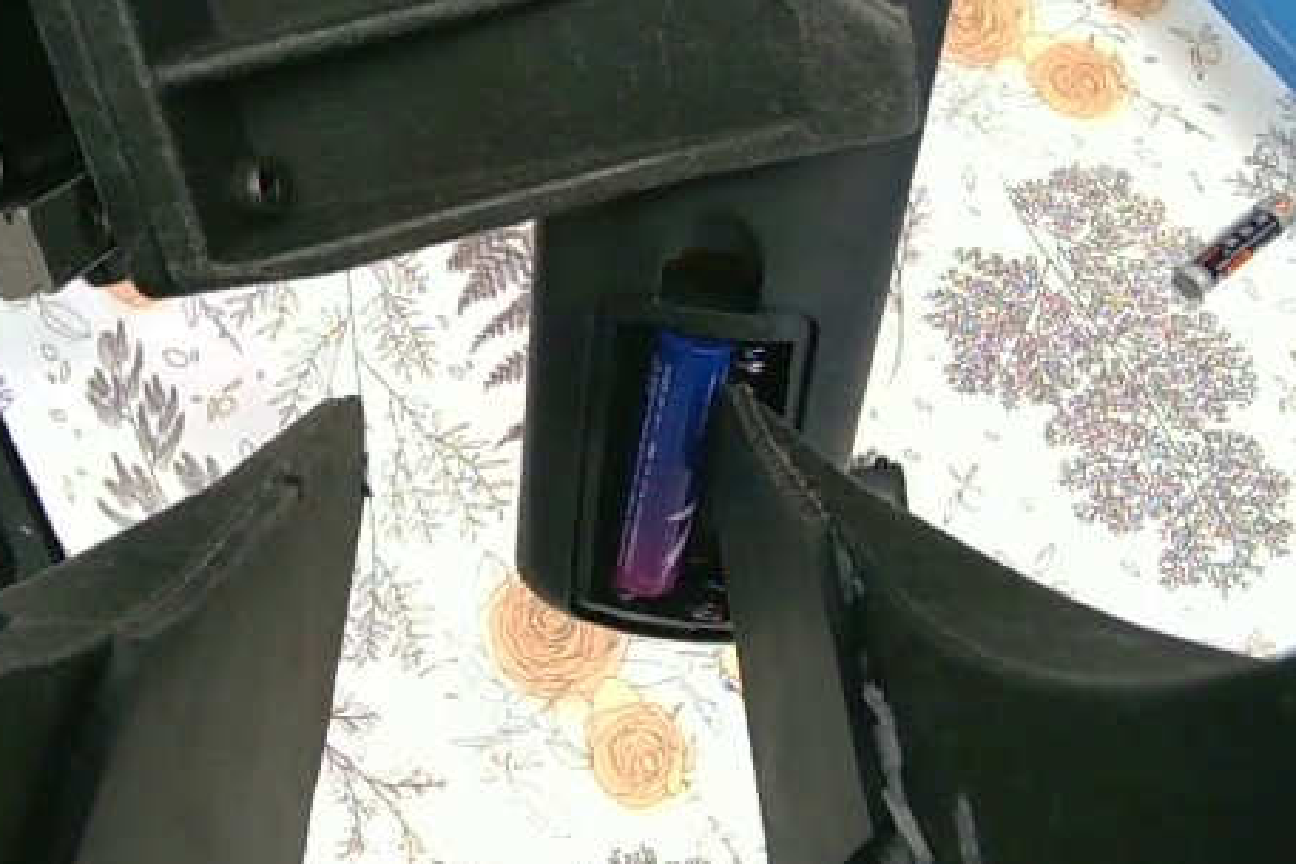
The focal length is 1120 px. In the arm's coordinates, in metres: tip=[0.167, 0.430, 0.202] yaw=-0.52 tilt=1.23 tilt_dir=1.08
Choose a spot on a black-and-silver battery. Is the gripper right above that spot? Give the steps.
Black-and-silver battery: at (1277, 211)
Where the gripper would land: (539, 425)
Offset right in the image ≈ 0.204 m
Offset up in the image ≈ 0.102 m
Image right, in the arm's axes = (cos(yaw), sin(yaw)) = (cos(-0.52), sin(-0.52)) = (0.868, -0.497)
Image up, in the arm's axes = (-sin(yaw), cos(yaw)) = (0.497, 0.868)
Move = offset right × image right + offset up × image up = 0.204 × (0.868, -0.497) + 0.102 × (0.497, 0.868) = (0.228, -0.013) m
New position = tip + move = (0.167, 0.430) + (0.228, -0.013) = (0.395, 0.417) m
Distance to move = √(0.228² + (-0.013)²) = 0.228 m
Lined up (within 0.02 m)? 0.228 ≥ 0.02, so no
